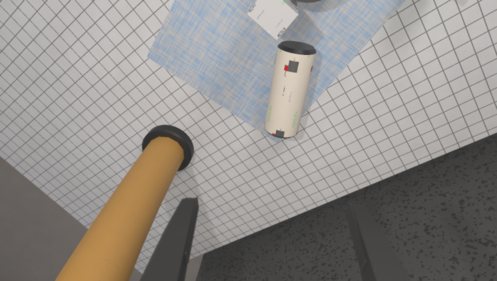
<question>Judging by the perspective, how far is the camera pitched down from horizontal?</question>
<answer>59°</answer>
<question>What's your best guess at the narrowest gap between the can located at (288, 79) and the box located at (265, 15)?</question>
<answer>2 cm</answer>
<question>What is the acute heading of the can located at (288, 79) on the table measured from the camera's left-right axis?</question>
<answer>83°</answer>
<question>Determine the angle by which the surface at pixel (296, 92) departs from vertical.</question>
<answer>67°</answer>
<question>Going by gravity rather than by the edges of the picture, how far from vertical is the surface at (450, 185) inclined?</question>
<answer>0°</answer>
